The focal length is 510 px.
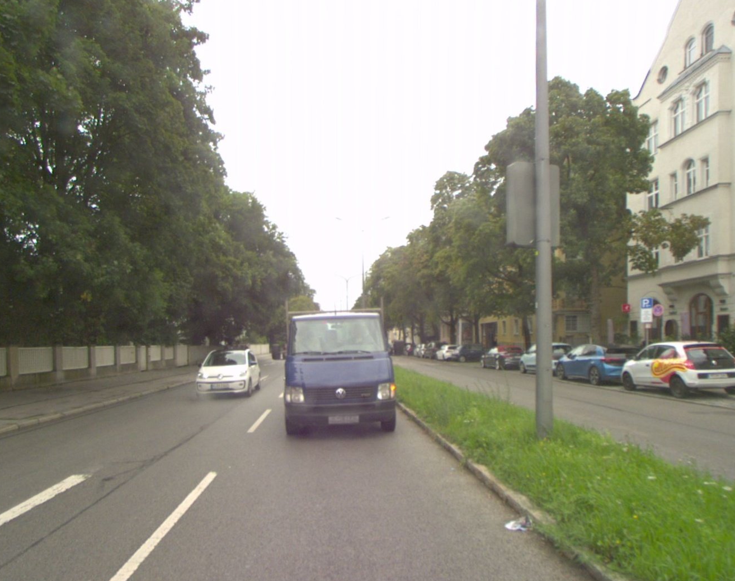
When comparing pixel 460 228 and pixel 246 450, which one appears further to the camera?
pixel 460 228

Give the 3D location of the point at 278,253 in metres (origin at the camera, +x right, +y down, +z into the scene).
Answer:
(-7.88, -3.08, 43.76)

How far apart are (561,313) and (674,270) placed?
49.9 ft

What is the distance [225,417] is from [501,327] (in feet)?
168

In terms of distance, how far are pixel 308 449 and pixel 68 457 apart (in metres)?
3.85

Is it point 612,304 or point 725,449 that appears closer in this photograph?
point 725,449

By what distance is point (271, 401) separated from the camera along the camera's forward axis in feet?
46.7

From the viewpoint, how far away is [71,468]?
21.9ft

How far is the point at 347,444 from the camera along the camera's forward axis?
26.9 feet

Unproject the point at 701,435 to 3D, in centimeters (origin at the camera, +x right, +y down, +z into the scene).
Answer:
(598, 266, 950)

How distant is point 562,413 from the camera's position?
39.2 feet

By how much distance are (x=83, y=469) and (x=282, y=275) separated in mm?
36469

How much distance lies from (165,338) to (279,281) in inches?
537

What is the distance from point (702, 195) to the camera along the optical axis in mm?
28069

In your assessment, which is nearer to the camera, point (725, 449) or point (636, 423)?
point (725, 449)

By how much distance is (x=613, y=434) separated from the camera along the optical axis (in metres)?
9.18

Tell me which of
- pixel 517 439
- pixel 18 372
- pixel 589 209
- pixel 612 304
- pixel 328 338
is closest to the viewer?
pixel 517 439

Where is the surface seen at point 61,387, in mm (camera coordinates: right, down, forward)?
(-11714, 3648, 18168)

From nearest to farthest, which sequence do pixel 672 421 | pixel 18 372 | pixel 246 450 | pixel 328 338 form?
pixel 246 450 → pixel 328 338 → pixel 672 421 → pixel 18 372

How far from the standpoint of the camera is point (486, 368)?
1273 inches

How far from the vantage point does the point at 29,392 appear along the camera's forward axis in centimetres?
1616

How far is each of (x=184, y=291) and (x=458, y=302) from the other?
2320 cm

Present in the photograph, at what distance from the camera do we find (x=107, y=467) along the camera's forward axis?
22.3 ft
